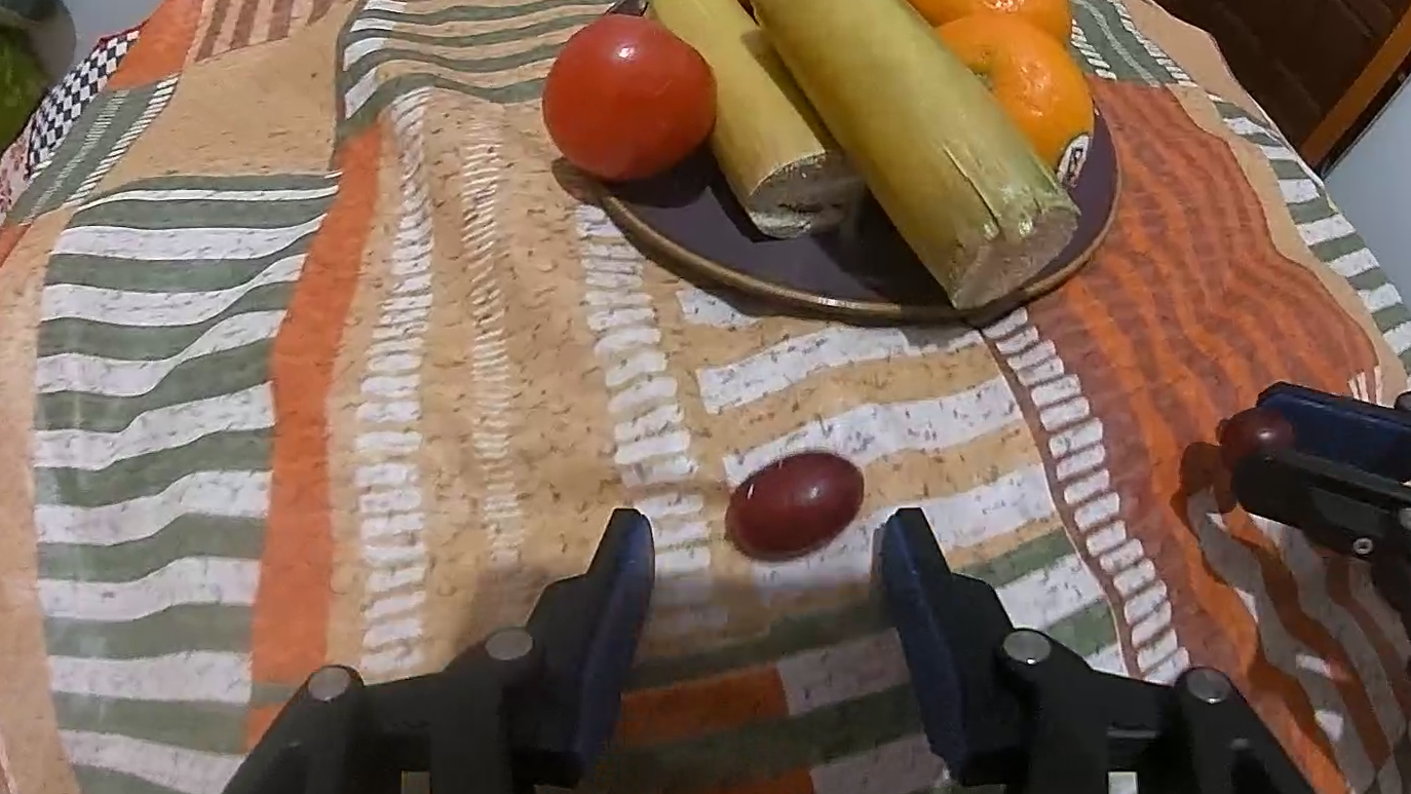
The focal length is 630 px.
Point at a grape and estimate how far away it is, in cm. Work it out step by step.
Pixel: (793, 501)
Edges: (728, 539), (862, 472)
Apparent span = √((862 − 728)² + (539 − 472)²) = 150 px
True span ≈ 3.0 cm
Distance = focal length × true span ÷ apparent span = 630 × 3.0 ÷ 150 = 12.6 cm
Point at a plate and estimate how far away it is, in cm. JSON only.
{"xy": [1099, 216], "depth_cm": 17.7}
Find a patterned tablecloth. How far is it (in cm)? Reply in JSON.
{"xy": [257, 370], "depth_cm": 13.1}
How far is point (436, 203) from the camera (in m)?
0.17
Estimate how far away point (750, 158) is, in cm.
15.8
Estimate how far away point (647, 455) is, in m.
0.14
